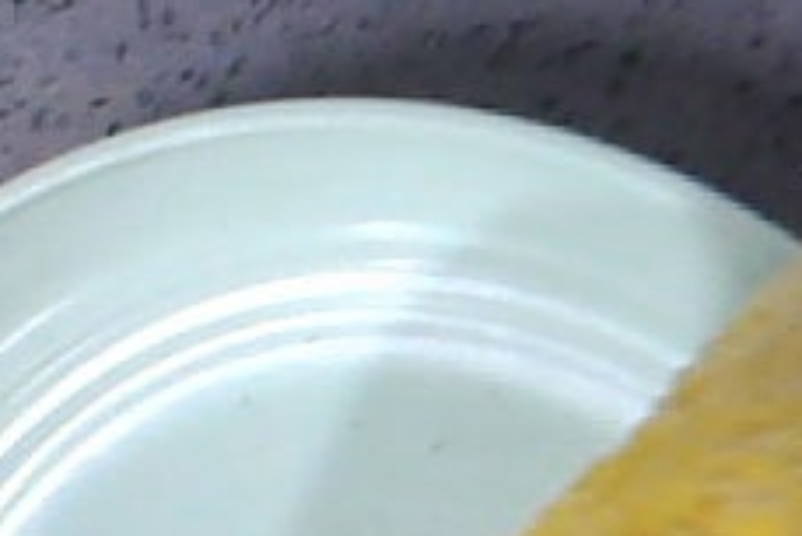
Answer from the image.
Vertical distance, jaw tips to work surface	0.081 meters.
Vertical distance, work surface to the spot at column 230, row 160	0.024 meters.
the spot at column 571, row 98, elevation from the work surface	0.000 meters.
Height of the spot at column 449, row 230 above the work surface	0.018 meters.
